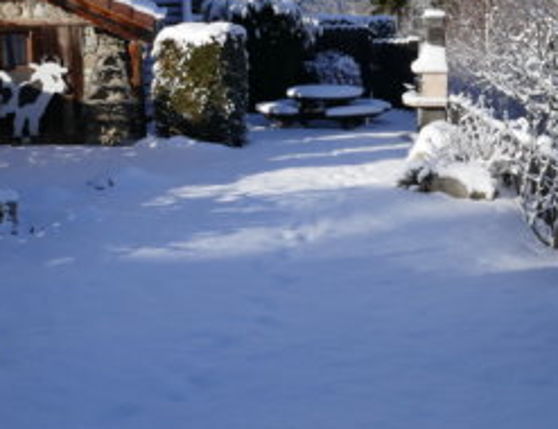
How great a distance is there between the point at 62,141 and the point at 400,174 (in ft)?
22.6

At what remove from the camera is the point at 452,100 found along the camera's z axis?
13.8 m

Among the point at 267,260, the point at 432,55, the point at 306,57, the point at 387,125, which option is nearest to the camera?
the point at 267,260

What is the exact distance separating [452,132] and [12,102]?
798 centimetres

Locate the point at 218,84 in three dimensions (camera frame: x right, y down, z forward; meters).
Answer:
(-1.05, -2.24, 15.47)

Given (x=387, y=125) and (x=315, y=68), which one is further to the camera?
(x=315, y=68)

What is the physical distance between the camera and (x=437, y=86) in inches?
531

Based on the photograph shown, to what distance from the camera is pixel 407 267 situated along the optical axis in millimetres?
8268

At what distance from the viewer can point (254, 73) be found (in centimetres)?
2290

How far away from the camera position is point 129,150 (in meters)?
14.8

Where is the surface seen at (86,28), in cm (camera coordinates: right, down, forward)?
(-331, -322, 1551)

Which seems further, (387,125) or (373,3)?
(373,3)

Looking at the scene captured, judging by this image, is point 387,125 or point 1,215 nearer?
point 1,215

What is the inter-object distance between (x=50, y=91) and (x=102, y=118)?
1.07 meters

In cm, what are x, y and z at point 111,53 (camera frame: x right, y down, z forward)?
(-286, -277, 1543)

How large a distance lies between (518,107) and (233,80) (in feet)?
19.6

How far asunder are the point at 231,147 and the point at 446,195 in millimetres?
5491

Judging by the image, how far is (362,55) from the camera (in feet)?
87.4

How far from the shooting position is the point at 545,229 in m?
9.29

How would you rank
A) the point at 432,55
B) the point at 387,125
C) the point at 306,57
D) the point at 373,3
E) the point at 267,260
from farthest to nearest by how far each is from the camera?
the point at 373,3 > the point at 306,57 > the point at 387,125 > the point at 432,55 > the point at 267,260

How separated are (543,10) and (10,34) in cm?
955

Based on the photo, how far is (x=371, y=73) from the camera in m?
26.5

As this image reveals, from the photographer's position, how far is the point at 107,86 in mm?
15461
